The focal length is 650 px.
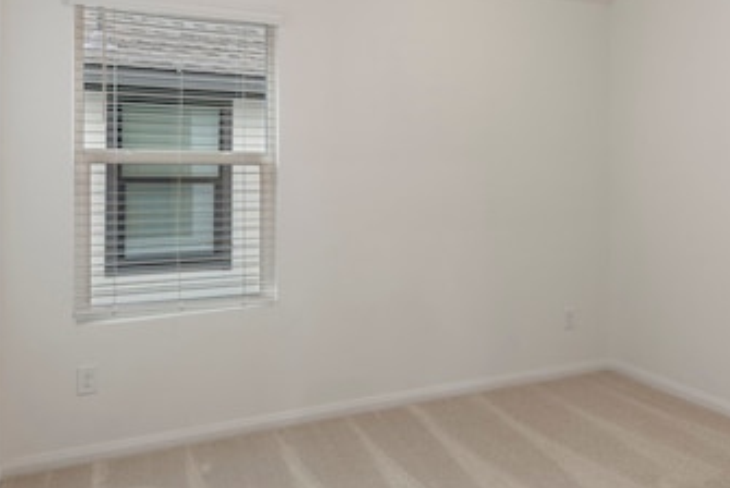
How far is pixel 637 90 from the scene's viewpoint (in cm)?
373

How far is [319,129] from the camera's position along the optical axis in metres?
3.31

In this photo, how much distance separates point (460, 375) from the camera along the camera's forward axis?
12.3 feet

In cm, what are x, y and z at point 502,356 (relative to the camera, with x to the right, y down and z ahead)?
(83, 66, 386)

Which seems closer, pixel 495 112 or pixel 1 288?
pixel 1 288

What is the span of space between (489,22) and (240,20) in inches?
56.5

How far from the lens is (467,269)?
372cm

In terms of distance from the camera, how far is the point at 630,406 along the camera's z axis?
346 centimetres

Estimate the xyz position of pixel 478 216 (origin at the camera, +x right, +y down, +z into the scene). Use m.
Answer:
(0.67, -0.17, 3.72)

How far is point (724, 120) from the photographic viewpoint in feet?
10.4

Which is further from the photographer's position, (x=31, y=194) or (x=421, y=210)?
(x=421, y=210)

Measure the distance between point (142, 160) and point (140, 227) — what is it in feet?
1.06

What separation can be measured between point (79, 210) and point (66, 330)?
516mm

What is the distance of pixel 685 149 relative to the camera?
3.41m

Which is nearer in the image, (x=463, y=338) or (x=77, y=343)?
(x=77, y=343)

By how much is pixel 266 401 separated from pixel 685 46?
2.94 m

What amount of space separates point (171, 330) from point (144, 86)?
1.14 m

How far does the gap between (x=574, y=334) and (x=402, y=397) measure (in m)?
1.21

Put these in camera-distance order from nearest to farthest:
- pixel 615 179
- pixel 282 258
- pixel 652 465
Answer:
pixel 652 465, pixel 282 258, pixel 615 179

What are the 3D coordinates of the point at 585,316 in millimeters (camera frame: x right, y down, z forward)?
(1414, 459, 4051)

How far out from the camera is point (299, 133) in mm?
3281

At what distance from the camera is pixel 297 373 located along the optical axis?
11.2 ft

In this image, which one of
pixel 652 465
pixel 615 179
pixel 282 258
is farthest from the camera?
pixel 615 179
